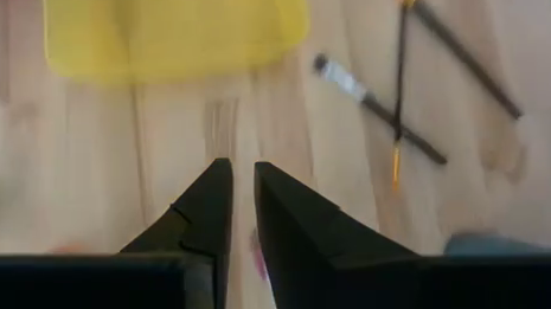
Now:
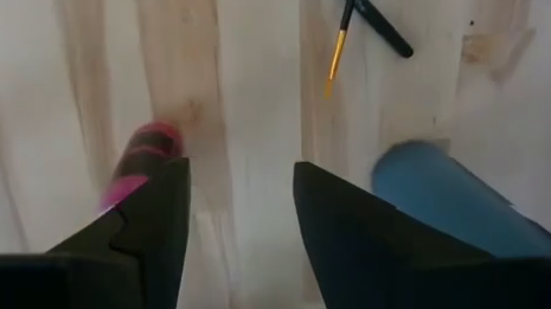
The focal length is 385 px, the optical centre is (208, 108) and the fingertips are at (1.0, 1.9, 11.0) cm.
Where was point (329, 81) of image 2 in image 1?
[394, 182]
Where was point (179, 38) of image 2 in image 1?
[286, 157]
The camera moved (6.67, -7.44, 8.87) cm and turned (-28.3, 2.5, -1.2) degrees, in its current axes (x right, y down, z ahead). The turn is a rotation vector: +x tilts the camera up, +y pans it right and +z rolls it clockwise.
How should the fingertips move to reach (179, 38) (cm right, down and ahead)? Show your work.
Match in image 1: (286, 157)
Lens distortion: small
Corrected for the turn = (286, 157) rotated by (28.3, -2.5, 1.2) degrees = (274, -38)
Shift in x = 274 − 179 = 95 px
Pixels from centre = 274 − 208 = 66 px
Depth = (focal length × move right − pixels from centre × move ahead) ÷ shift = (385 × 6.67 − 66 × 8.87) ÷ 95 = (2567.95 − 585.42) ÷ 95 = 1982.53 ÷ 95 = 20.9 cm
Right of the camera = (x − centre x) × depth ÷ focal length = (179 − 208) × 20.9 ÷ 385 = -1.6 cm
Down from the camera = (y − centre y) × depth ÷ focal length = (38 − 108) × 20.9 ÷ 385 = -3.8 cm
Offset = (right, down, depth) − fingertips = (-1.6, -3.8, 20.9) − (1.0, 1.9, 11.0) = (-2.6, -5.7, 9.9) cm
Would closing now pinch that exact spot? no
